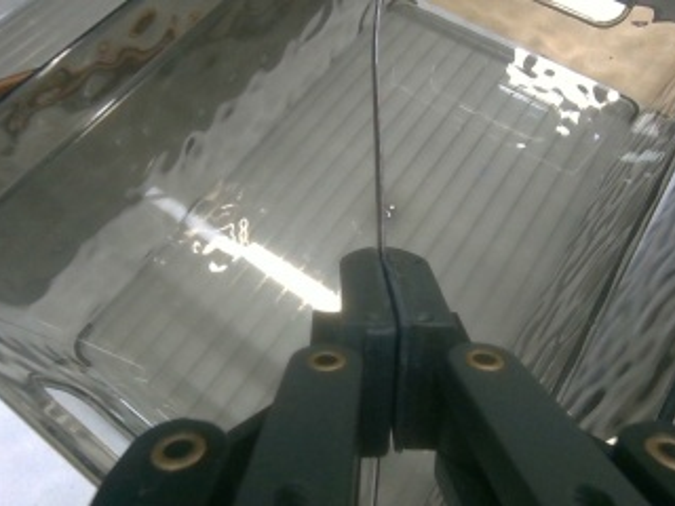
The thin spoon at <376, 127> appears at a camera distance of 8.9 inches.
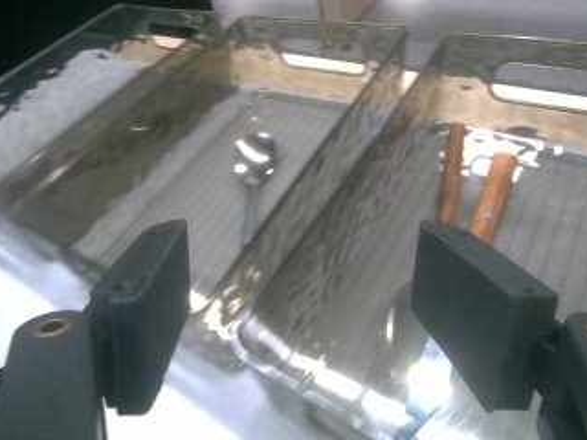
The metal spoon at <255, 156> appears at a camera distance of 12.3 inches.
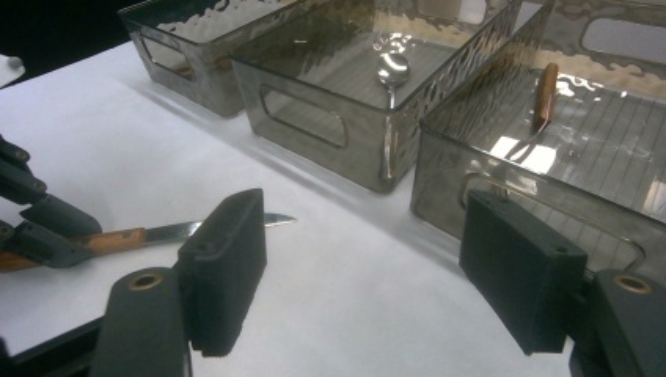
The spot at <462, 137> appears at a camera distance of 10.5 inches.
